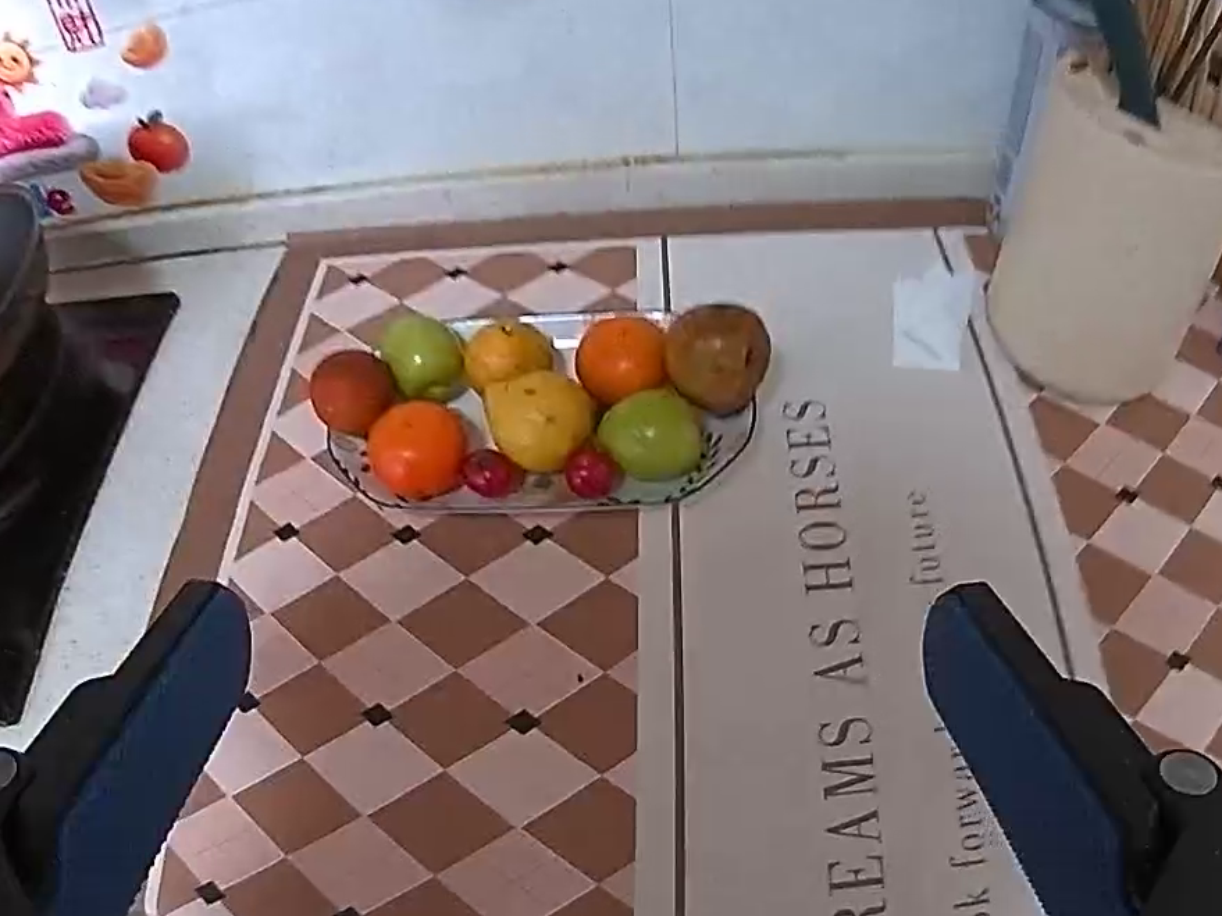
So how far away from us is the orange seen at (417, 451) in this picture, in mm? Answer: 501 millimetres
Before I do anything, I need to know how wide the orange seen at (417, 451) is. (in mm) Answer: 64 millimetres
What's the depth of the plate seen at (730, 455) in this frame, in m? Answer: 0.505 metres
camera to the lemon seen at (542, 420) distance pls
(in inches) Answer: 19.5 inches
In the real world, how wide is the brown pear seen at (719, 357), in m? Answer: 0.063 metres
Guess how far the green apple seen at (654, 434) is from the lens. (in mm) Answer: 496 millimetres
